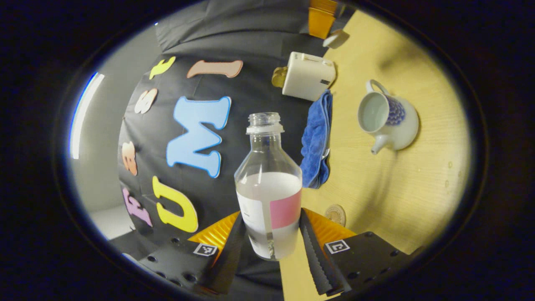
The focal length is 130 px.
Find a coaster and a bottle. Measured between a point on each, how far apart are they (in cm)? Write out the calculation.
Coaster: pixel (335, 214), depth ~ 24.7 cm
Bottle: pixel (268, 187), depth ~ 9.3 cm
Offset in the image plane ~ 20.3 cm
Depth offset = 24.7 - 9.3 = 15.4 cm
Straight-line distance = sqrt(offset in the image plane**2 + depth offset**2) = sqrt(20.3**2 + 15.4**2) = 25.5 cm
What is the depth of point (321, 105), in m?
0.380
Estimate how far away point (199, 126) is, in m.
0.529
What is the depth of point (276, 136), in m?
0.105
